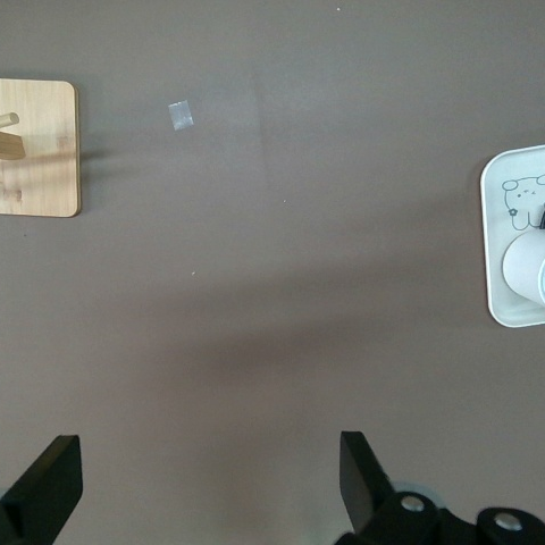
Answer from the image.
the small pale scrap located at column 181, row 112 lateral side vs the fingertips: left
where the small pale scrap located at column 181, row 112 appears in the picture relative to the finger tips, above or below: above
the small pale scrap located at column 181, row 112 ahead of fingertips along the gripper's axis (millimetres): 382
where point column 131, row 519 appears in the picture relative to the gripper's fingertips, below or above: below
